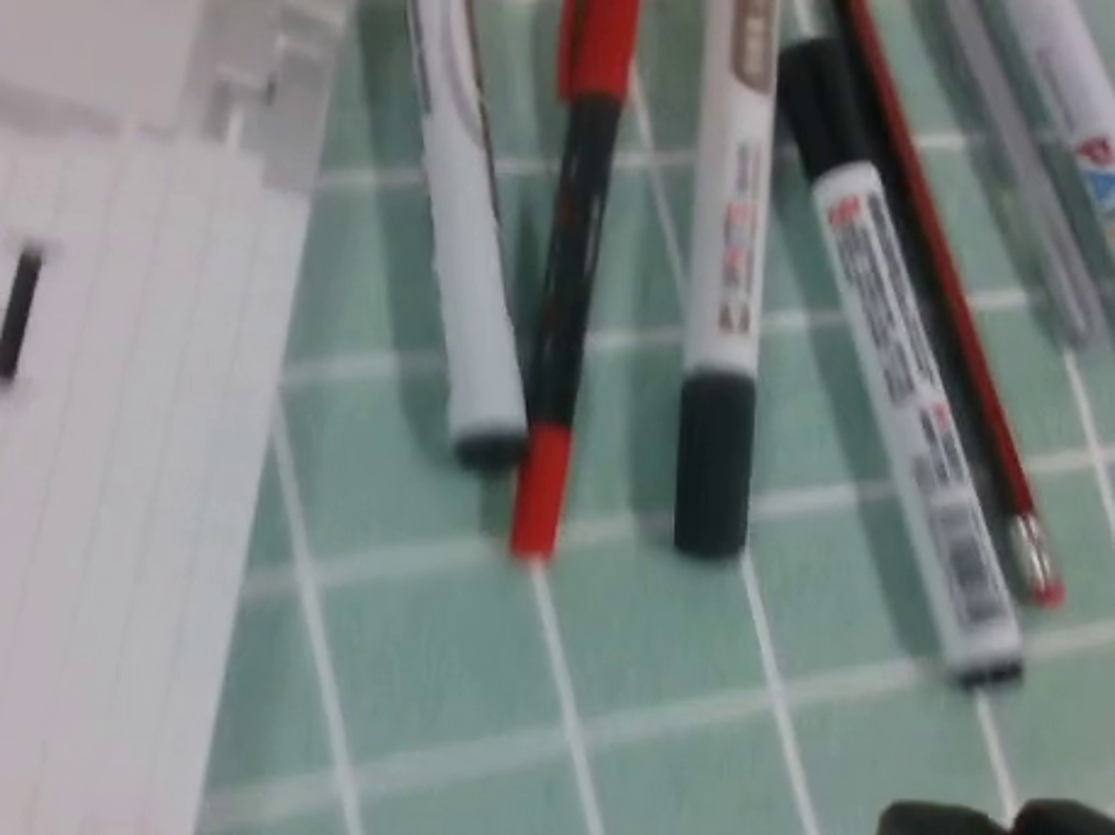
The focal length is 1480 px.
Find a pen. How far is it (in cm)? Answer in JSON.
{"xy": [731, 176], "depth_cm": 33.5}
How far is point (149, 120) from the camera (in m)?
0.300
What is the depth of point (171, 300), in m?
0.292
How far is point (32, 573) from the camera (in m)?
0.272
